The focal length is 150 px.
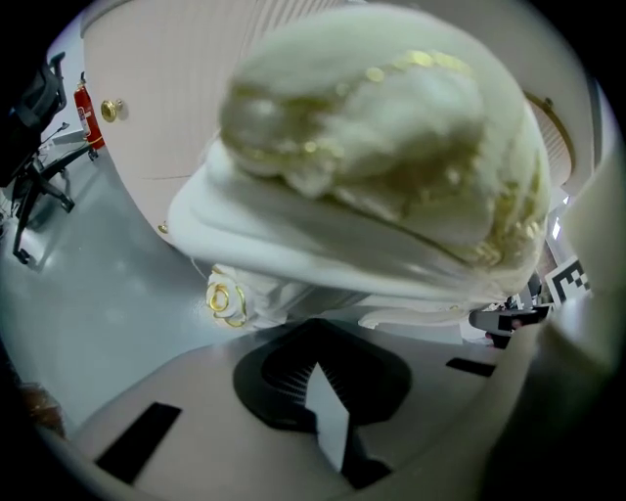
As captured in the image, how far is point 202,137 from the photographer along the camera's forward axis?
198mm

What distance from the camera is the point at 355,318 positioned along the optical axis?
419mm
